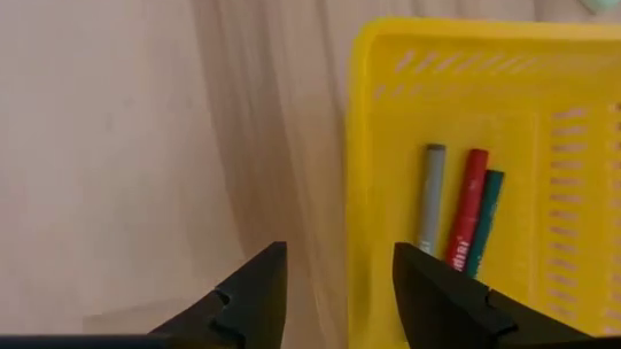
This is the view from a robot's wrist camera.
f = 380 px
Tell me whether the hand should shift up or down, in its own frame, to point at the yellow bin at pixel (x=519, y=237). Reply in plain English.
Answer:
In gripper coordinates, the vertical direction toward the yellow bin at pixel (x=519, y=237) is down.
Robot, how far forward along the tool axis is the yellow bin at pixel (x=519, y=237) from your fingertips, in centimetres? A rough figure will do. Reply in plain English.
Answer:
The forward distance from the fingertips along the gripper's pointing direction to the yellow bin at pixel (x=519, y=237) is 5 cm.
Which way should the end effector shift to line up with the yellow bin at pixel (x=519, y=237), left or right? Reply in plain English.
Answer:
From the hand's current position, the yellow bin at pixel (x=519, y=237) is to the right.
